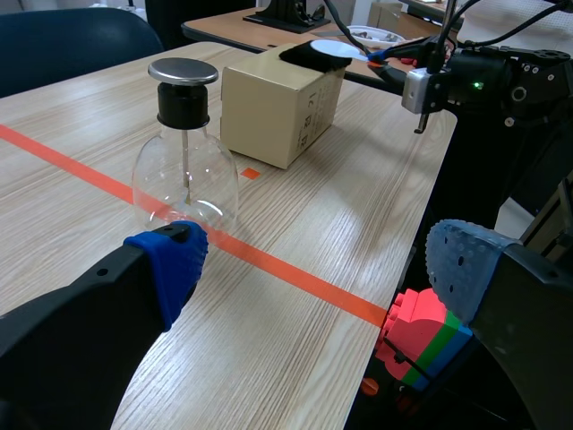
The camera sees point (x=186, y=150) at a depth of 277 millimetres.
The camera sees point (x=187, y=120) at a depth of 265 millimetres.
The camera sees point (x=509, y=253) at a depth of 85 millimetres.
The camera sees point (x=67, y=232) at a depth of 330 millimetres.
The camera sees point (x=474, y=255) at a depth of 95 millimetres.
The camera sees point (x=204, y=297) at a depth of 292 millimetres.
